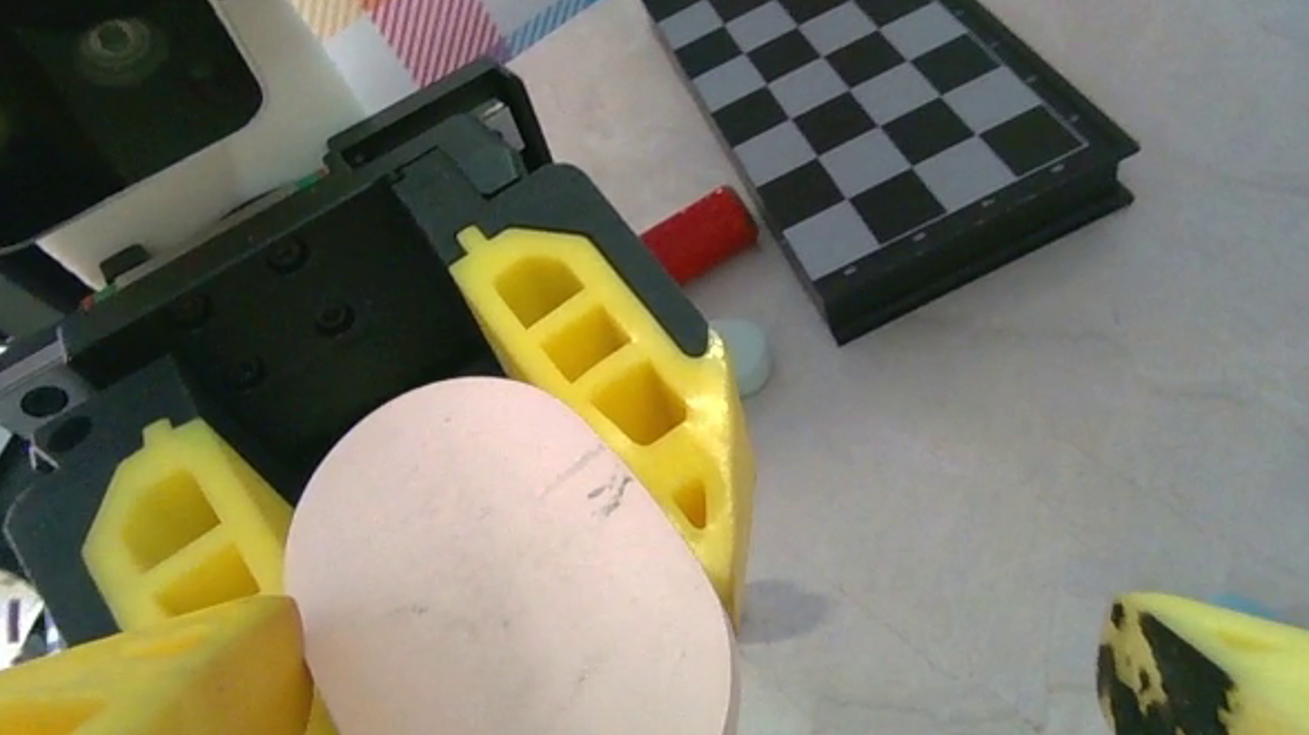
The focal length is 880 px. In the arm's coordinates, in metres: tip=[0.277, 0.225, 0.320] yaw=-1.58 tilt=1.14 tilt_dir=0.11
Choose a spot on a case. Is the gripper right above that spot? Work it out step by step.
Case: at (517, 633)
Going straight down, the gripper lands at: (707, 642)
Error right in the image: about -0.018 m
Error up in the image: about 0.000 m
Image right, in the arm's axes = (cos(yaw), sin(yaw)) = (cos(-1.58), sin(-1.58)) = (-0.009, -1.000)
Image up, in the arm's axes = (-sin(yaw), cos(yaw)) = (1.000, -0.009)
Move = error right * image right + error up * image up = -0.018 * (-0.009, -1.000) + 0.000 * (1.000, -0.009) = (0.000, 0.018) m
Goal = tip + move = (0.277, 0.225) + (0.000, 0.018) = (0.277, 0.243) m
Distance to move = sqrt(0.000^2 + 0.018^2) = 0.018 m
Lined up (within 0.02 m)? 0.018 < 0.02, so yes
